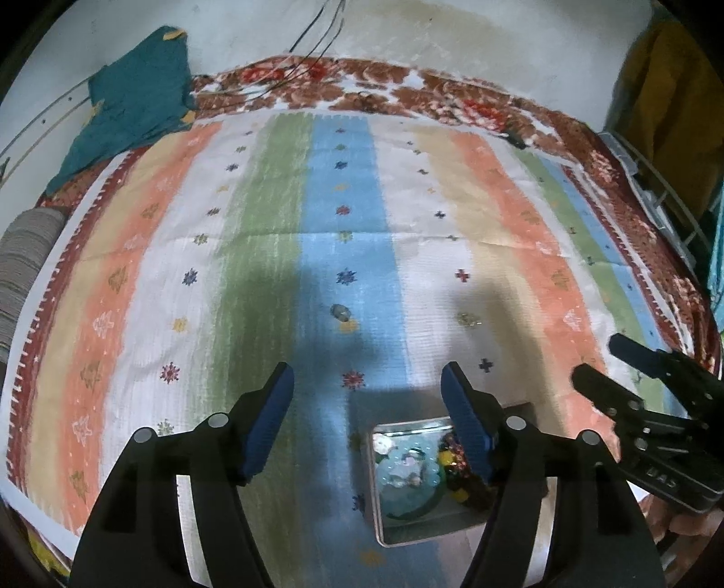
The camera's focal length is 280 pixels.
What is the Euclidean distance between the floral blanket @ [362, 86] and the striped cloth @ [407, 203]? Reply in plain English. Measured in 3D, the distance from the floral blanket @ [362, 86] to the striped cloth @ [407, 203] is 0.527 m.
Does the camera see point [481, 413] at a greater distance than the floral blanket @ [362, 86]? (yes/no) no
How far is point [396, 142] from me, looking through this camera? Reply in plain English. Point [396, 142] is at a depth of 0.496 m.
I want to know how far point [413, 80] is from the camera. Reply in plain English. The distance between the camera and point [413, 80] comes out to 0.648 m.
